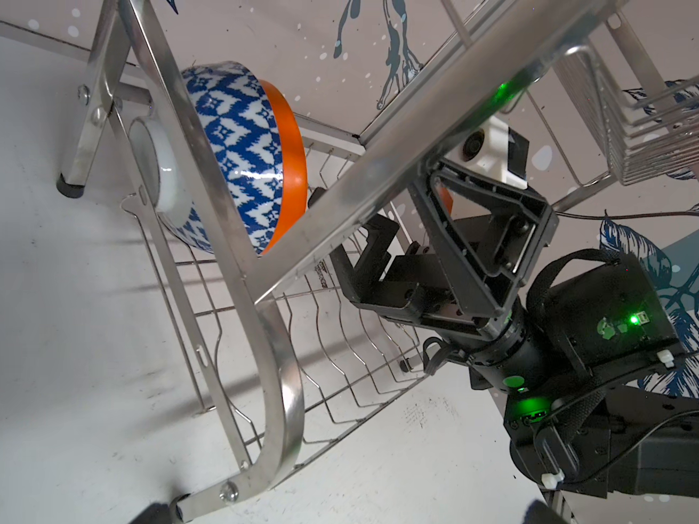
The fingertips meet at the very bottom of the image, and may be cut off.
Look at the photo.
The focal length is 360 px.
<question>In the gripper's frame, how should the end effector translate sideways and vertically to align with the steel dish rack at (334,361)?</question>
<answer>Left: 0.7 cm; down: 13.1 cm</answer>
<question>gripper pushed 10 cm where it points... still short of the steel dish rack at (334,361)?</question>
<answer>Yes</answer>
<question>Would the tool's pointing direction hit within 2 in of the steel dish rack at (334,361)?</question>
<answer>No</answer>
